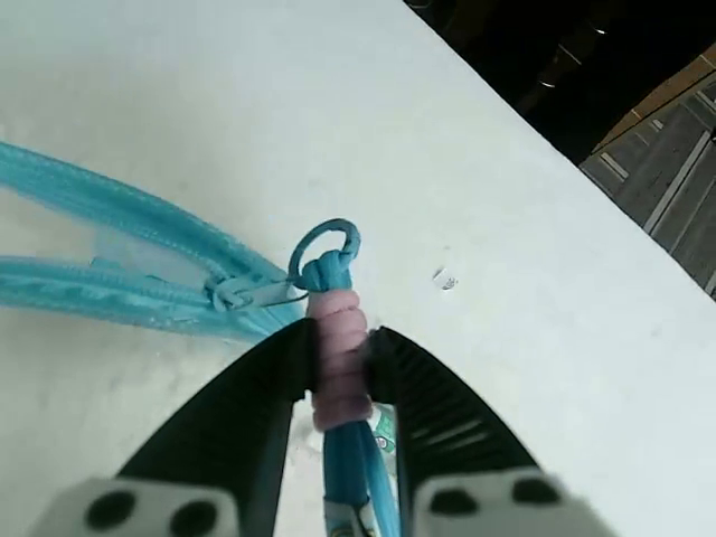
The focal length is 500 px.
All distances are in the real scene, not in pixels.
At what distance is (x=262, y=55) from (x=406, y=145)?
0.133 metres

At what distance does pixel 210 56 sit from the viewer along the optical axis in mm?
386

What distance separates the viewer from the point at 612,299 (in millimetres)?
414

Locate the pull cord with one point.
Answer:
(337, 370)

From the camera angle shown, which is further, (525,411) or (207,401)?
(525,411)

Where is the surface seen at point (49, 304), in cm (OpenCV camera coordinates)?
(-19.2, 2.1, 30.3)

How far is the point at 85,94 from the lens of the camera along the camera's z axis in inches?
13.90

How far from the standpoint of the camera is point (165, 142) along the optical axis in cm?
35.8

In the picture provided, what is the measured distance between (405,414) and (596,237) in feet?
1.241

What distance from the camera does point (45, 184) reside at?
0.319 meters

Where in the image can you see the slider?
(233,293)

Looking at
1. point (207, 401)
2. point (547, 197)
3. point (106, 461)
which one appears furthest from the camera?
point (547, 197)

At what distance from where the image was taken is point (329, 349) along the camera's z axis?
0.134 metres

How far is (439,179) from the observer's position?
15.96 inches

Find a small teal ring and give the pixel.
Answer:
(326,245)

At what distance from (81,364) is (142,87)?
19.8 centimetres

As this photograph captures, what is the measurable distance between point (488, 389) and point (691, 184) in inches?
60.34

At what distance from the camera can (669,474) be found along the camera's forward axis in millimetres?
383

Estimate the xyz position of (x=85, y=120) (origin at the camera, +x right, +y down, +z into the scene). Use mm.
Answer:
(-195, -102, 347)

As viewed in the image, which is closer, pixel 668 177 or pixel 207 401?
pixel 207 401
